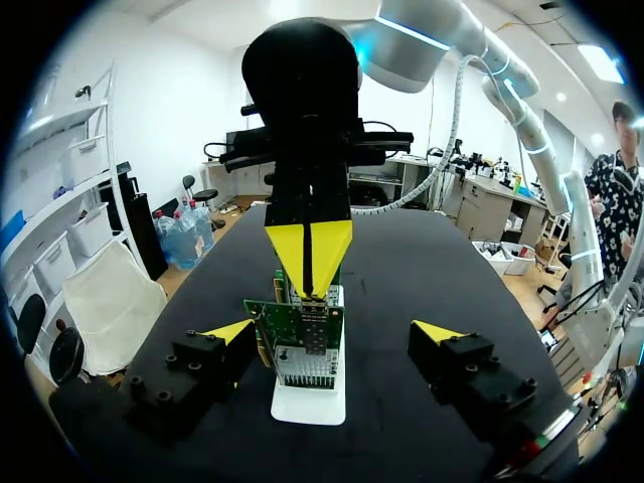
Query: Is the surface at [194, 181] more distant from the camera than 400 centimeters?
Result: No.
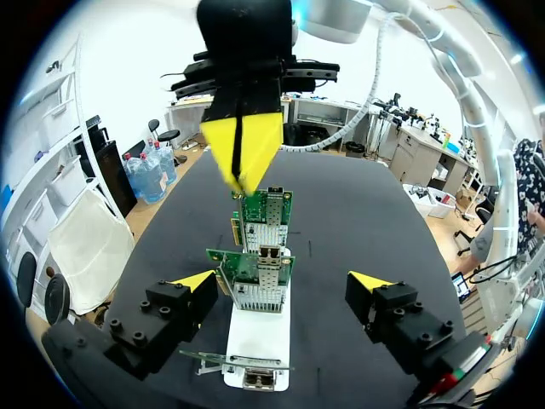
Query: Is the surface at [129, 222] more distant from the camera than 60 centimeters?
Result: Yes.
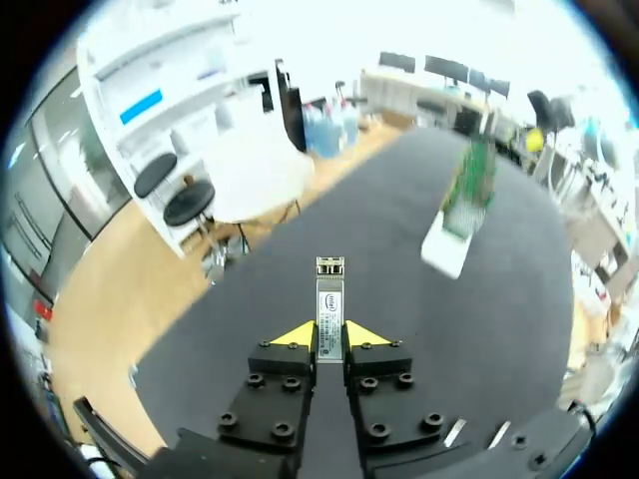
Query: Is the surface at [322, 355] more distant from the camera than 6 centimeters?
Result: Yes.
